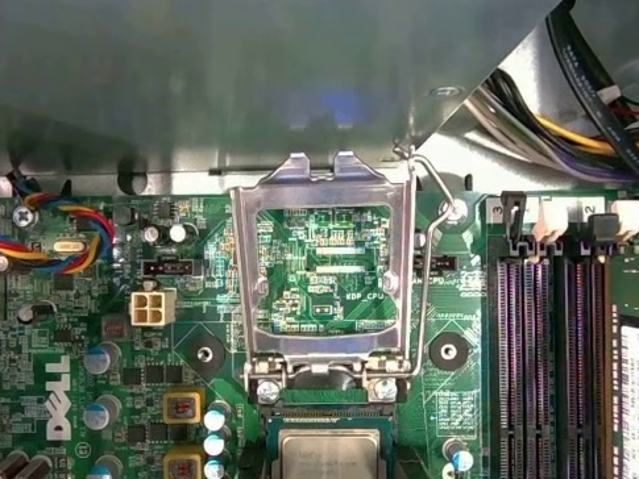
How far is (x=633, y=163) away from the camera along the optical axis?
0.152m

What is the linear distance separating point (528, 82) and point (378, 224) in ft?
0.231

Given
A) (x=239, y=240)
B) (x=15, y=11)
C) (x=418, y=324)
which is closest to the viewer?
(x=15, y=11)

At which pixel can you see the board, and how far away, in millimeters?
(52,332), 159 millimeters

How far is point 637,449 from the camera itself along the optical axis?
0.456ft

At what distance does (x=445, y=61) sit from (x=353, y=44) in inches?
0.64

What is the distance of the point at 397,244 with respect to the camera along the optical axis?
14.6cm

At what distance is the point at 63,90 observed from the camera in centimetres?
8.9

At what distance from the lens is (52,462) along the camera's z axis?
157 millimetres

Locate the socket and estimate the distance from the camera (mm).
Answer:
(327, 419), 153 mm

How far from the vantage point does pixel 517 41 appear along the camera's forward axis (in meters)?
0.074

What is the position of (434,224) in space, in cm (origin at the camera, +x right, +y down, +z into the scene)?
(3.1, -0.4, 14.4)

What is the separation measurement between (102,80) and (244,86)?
0.077ft

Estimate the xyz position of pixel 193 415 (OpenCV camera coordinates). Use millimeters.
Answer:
(-38, 53, 152)

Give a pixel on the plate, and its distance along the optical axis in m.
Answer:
(245,282), 0.145 m

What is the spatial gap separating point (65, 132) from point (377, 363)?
0.348 ft

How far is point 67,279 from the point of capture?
0.527 ft

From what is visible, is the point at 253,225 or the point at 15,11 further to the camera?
the point at 253,225

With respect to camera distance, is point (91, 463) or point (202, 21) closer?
point (202, 21)

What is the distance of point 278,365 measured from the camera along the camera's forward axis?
0.156 metres
